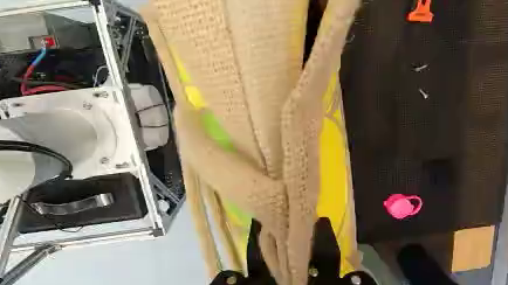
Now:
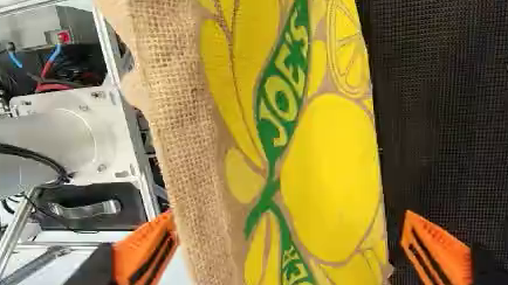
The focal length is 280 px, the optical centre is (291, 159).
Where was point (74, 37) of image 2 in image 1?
[59, 43]
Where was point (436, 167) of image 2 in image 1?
[379, 135]
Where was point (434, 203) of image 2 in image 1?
[379, 160]
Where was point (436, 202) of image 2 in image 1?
[380, 159]
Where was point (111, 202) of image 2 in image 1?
[103, 195]
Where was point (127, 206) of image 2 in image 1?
[119, 197]
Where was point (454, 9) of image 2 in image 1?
[384, 34]
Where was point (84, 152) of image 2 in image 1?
[88, 147]
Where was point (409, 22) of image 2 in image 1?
[358, 41]
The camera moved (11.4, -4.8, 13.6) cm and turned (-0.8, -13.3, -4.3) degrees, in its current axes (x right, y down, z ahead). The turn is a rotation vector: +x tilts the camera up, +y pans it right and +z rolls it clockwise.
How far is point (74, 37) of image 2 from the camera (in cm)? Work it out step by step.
Match in image 1: (59, 43)
Lens distortion: small
Corrected for the turn = (59, 43) rotated by (0.8, 13.3, 4.3) degrees = (159, 42)
Disparity in x = 159 - 74 = 85 px
Pixels from centre = 159 - 291 = -132 px
Depth = (focal length × move right - pixels from centre × move ahead) / disparity = (280 × 11.4 - (-132) × 13.6) / 85 = (3192 - (-1795.2)) / 85 = 4987.2 / 85 = 58.7 cm
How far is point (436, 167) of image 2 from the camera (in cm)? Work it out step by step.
Match in image 1: (379, 135)
Lens distortion: small
Corrected for the turn = (379, 135) rotated by (0.8, 13.3, 4.3) degrees = (460, 138)
Disparity in y = 138 - 167 = -29 px
Pixels from centre = 138 - 159 = -21 px
Depth = (focal length × move down - pixels from centre × move ahead) / disparity = (280 × (-4.8) - (-21) × 13.6) / (-29) = (-1344 - (-285.6)) / (-29) = -1058.4 / (-29) = 36.5 cm
